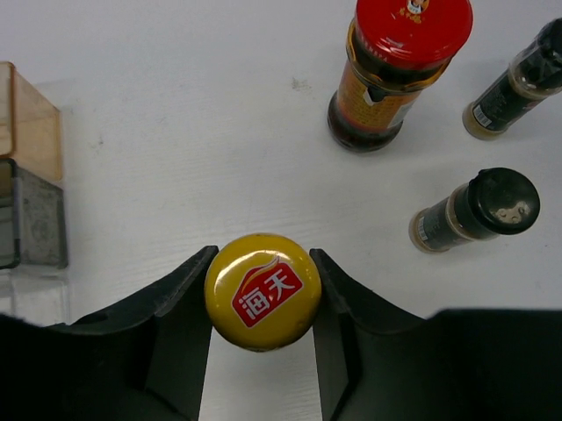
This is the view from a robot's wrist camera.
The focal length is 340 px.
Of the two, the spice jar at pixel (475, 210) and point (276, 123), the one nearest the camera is the spice jar at pixel (475, 210).
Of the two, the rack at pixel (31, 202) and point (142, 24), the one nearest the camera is the rack at pixel (31, 202).
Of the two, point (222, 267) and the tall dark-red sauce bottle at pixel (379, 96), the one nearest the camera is point (222, 267).
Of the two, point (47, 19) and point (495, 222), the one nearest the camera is point (495, 222).
